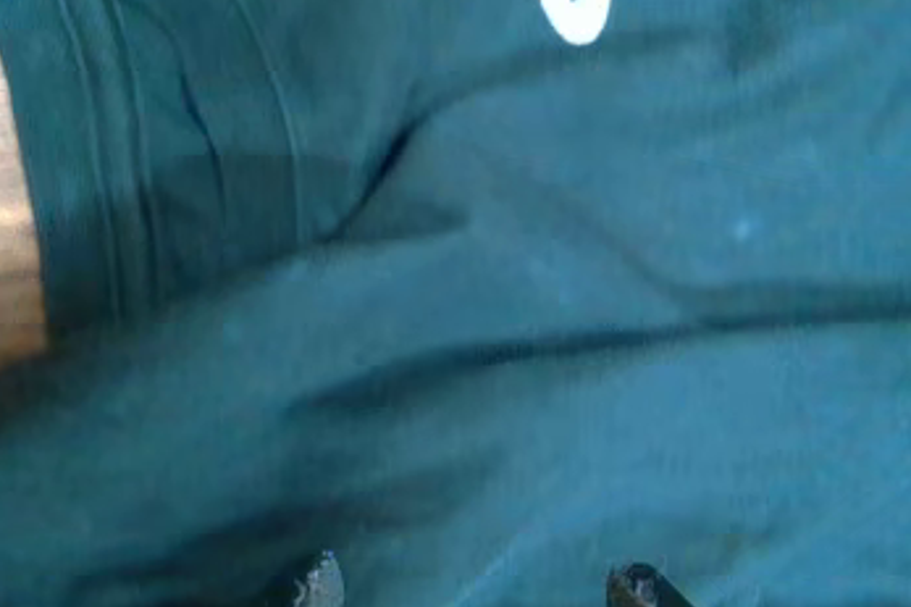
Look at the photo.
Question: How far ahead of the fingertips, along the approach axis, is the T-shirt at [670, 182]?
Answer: Close to 13.5 cm.

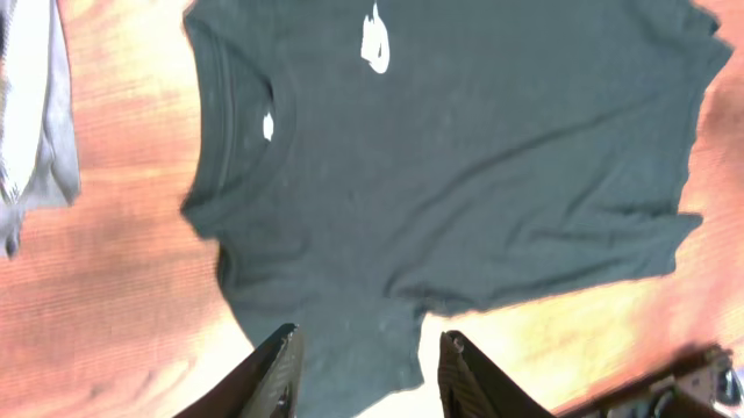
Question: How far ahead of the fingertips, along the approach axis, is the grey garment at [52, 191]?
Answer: Close to 15.1 cm.

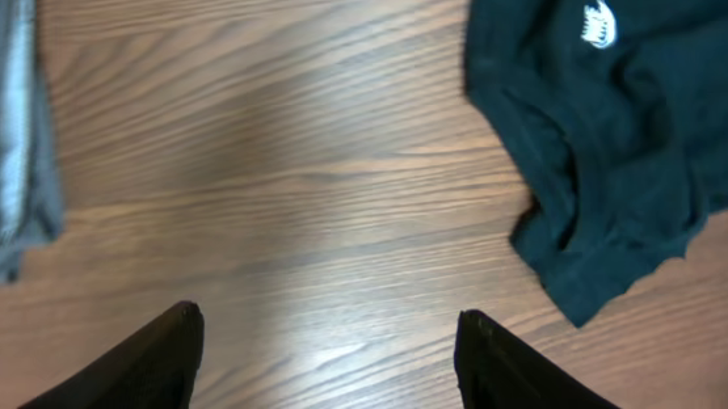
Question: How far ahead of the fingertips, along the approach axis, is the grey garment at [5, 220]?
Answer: Close to 18.4 cm.

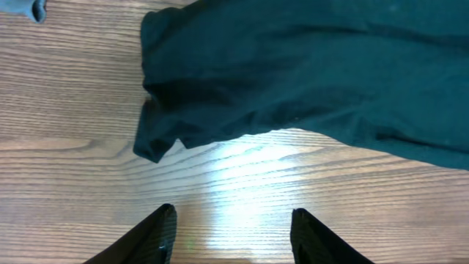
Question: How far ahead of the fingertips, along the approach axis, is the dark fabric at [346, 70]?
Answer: Close to 16.5 cm.

